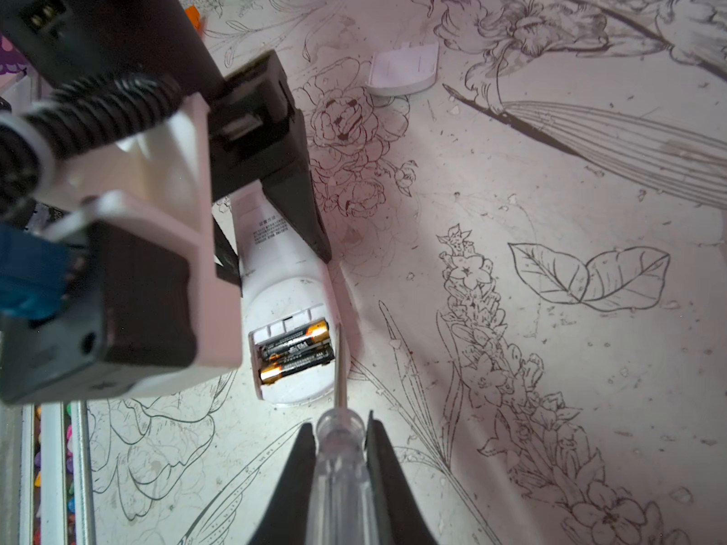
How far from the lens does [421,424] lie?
0.158 m

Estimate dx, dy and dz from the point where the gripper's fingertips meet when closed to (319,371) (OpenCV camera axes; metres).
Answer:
(-0.015, 0.000, 0.066)

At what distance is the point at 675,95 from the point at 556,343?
14.3cm

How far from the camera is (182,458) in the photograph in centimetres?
18.2

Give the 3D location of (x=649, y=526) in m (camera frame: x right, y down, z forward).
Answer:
(0.109, 0.091, 0.130)

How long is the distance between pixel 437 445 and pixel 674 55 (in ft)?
0.777

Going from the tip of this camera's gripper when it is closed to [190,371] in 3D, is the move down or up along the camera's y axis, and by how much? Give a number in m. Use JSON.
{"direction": "up", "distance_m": 0.025}

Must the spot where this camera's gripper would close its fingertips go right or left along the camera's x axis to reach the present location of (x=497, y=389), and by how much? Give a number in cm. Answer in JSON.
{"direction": "right", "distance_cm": 7.3}

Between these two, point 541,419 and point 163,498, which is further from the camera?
point 163,498

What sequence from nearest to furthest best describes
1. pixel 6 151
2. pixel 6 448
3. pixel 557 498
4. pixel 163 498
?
pixel 6 151
pixel 557 498
pixel 163 498
pixel 6 448

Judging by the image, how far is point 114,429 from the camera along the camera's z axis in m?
0.199

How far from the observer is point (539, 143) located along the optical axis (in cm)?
18.7

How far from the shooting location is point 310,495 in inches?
2.57

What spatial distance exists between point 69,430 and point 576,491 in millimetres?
311

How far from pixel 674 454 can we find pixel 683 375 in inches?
1.19

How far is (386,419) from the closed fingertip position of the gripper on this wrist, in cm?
7.4

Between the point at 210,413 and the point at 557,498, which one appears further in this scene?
the point at 210,413

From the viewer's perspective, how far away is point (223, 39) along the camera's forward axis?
30.3 centimetres

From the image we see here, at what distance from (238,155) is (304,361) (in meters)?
0.102

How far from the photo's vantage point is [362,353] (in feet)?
0.573

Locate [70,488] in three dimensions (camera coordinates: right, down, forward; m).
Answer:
(-0.199, 0.138, 0.196)

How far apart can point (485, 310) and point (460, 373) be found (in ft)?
0.109

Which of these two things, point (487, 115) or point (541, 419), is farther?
point (487, 115)

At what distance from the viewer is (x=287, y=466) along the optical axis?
0.070 meters

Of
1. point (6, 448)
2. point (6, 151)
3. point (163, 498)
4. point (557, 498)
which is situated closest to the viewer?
point (6, 151)

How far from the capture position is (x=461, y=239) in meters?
0.181

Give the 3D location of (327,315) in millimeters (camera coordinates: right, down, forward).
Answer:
(-21, 22, 169)
